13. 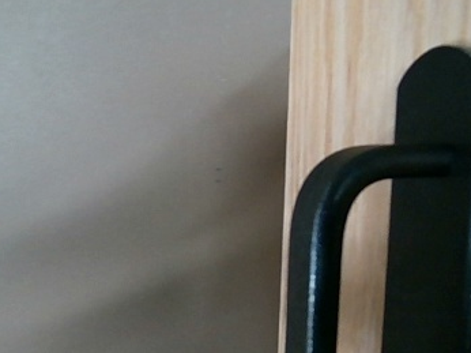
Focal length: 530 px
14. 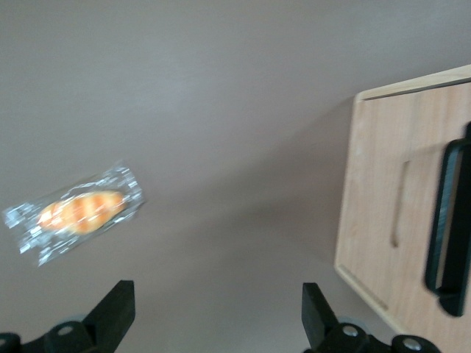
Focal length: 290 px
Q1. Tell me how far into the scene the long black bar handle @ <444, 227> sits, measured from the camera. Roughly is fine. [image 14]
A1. Roughly 285 millimeters.

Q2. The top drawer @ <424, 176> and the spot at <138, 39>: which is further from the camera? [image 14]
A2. The spot at <138, 39>.

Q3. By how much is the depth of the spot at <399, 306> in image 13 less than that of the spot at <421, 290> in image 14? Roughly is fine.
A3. 196 millimeters.

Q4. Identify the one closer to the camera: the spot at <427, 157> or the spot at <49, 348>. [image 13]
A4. The spot at <427, 157>.

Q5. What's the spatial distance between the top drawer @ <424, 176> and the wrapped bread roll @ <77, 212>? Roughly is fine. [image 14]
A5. Roughly 476 millimeters.

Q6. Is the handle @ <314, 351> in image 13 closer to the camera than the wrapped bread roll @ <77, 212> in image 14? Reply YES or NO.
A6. YES.

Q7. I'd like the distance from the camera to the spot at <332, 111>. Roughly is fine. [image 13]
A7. Roughly 173 millimeters.

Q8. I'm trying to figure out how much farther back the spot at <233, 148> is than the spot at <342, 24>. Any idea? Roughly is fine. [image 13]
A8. Roughly 193 millimeters.

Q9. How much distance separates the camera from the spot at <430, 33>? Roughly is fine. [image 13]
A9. Roughly 140 millimeters.

